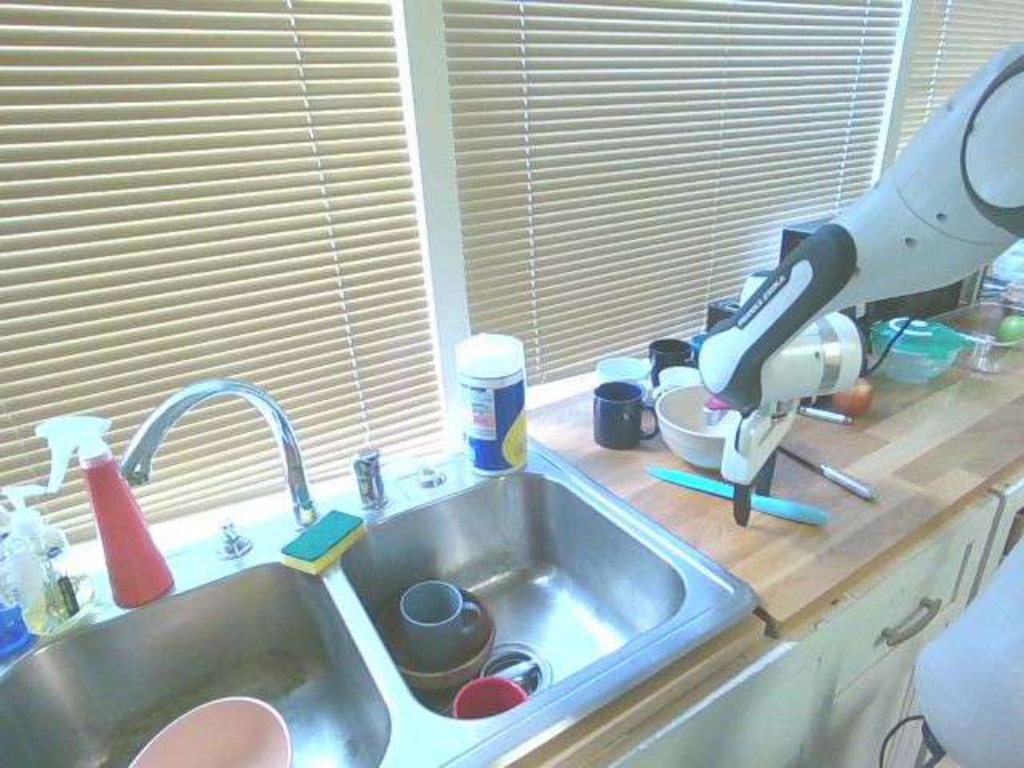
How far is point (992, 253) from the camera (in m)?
0.485
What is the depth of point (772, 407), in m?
0.802
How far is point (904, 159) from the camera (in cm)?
48.5
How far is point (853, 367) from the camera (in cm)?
68.5
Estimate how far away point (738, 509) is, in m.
0.868
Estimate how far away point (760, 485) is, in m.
0.938
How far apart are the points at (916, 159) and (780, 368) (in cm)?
25.2
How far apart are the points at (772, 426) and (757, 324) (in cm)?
27.0
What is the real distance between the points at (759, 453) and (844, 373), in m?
0.168
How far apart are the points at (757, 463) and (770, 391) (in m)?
0.167
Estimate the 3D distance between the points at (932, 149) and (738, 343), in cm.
24.7
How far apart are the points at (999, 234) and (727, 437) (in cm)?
38.4
